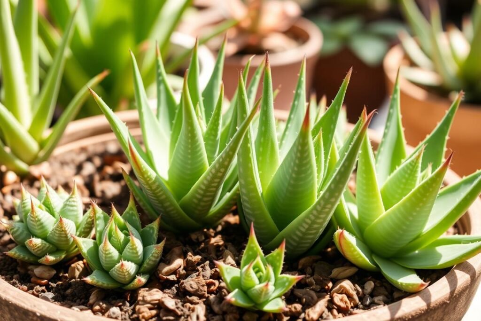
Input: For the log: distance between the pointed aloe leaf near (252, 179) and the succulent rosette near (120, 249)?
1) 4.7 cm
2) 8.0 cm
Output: 2)
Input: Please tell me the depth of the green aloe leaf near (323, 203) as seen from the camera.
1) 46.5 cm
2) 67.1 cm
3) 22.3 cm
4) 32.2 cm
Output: 1)
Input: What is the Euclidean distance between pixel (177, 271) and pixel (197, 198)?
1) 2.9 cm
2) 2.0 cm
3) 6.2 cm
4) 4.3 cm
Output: 4)
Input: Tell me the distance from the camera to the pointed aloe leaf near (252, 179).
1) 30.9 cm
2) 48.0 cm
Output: 2)
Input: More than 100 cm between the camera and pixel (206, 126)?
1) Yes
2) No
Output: 2)
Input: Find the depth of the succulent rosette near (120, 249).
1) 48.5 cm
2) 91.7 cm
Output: 1)
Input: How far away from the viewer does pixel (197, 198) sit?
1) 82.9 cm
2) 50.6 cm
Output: 2)
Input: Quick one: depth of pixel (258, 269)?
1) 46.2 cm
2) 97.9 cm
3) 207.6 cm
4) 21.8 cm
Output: 1)
